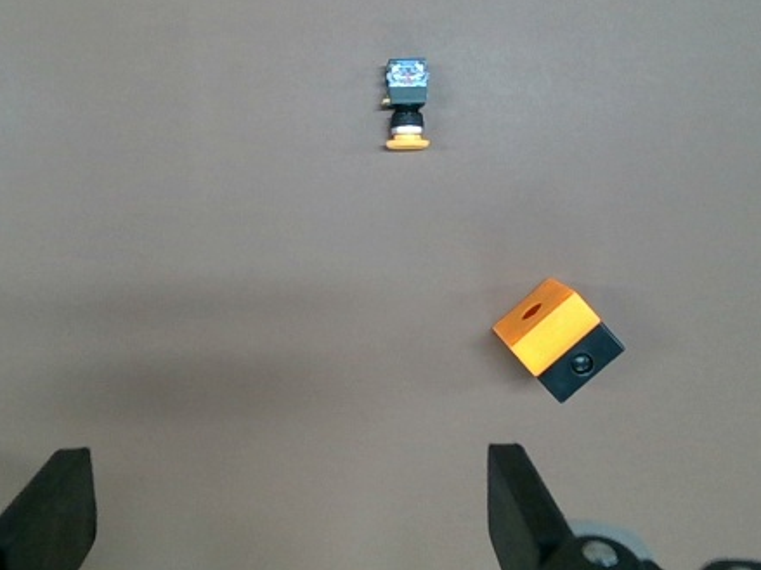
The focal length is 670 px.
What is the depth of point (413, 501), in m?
0.641
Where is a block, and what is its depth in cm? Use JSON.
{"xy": [552, 331], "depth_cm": 55.0}
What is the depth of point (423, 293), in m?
0.626
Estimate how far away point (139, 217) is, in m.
0.627
